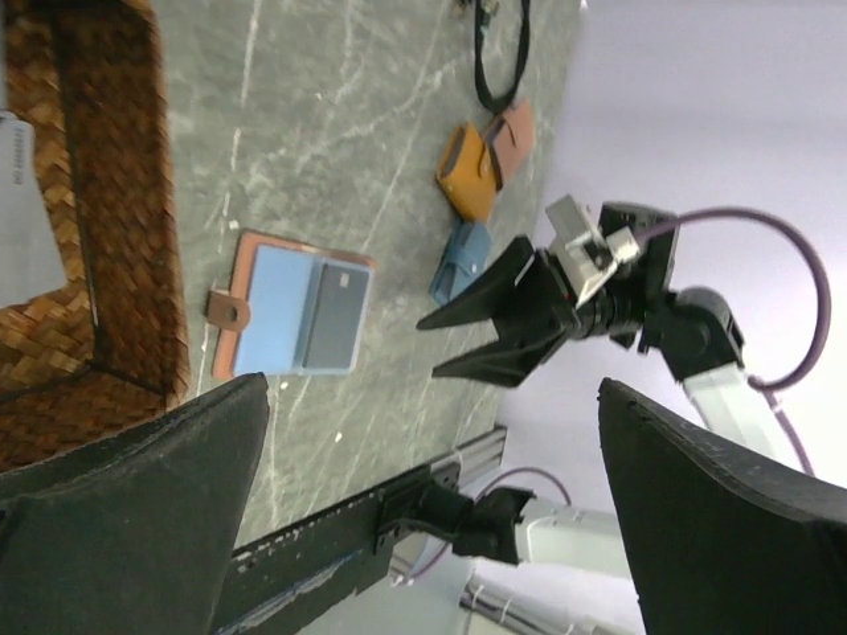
the basket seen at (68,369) less than 6.4 in from the end effector fingertips
Reply YES or NO.
NO.
